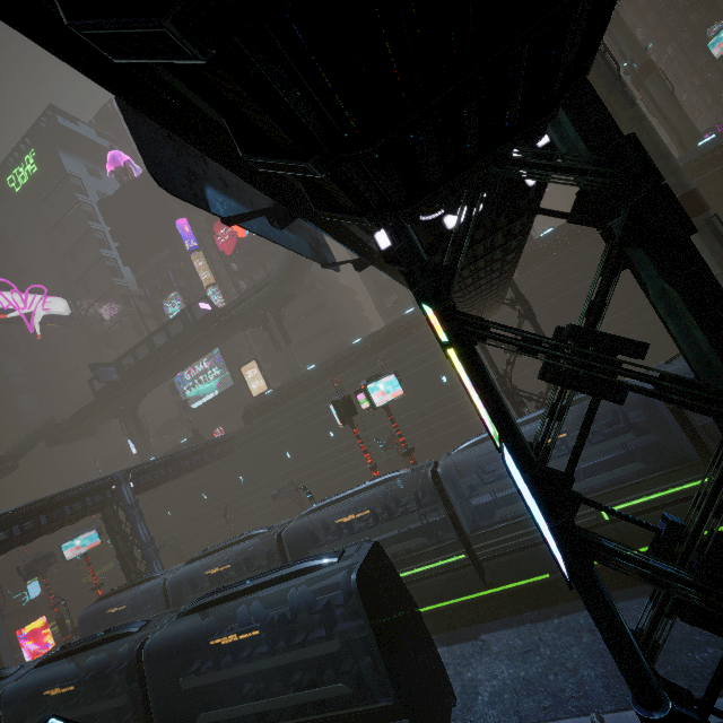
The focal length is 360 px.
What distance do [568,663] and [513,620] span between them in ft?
8.91

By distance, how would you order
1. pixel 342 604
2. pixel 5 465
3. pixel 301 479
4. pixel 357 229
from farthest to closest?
pixel 5 465
pixel 301 479
pixel 342 604
pixel 357 229

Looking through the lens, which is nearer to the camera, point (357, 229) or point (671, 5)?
point (357, 229)

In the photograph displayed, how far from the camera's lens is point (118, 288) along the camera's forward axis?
6544 centimetres

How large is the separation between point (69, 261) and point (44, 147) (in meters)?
22.6

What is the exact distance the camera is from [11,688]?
45.9 ft

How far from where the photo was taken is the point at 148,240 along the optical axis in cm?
5566

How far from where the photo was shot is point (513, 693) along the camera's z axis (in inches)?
418

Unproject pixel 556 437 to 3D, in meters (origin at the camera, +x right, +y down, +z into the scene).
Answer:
(2.87, 1.12, 5.32)

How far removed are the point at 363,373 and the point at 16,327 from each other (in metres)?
82.5

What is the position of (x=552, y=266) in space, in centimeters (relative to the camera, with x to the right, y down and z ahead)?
(1491, -744, 2816)

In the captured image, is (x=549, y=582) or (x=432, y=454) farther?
(x=432, y=454)

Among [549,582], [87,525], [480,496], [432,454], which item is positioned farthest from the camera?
[87,525]

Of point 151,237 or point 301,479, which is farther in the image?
point 151,237

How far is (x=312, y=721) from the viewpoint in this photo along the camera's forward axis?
873cm

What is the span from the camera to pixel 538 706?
9.90 meters

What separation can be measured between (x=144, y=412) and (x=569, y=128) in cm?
7315

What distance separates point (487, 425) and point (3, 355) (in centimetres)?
10380

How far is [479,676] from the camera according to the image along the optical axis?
11.7m

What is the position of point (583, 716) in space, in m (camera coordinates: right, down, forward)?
(5.17, 8.27, 8.41)

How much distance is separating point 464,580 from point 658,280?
531 inches

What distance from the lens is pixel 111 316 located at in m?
66.2

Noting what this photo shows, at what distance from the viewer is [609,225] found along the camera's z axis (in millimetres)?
4875
